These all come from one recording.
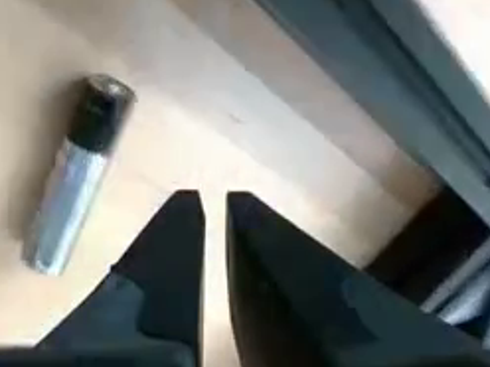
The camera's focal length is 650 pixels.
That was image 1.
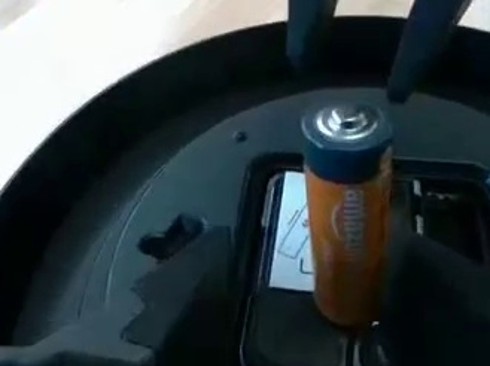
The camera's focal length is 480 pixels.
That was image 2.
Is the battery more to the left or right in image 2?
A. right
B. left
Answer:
A
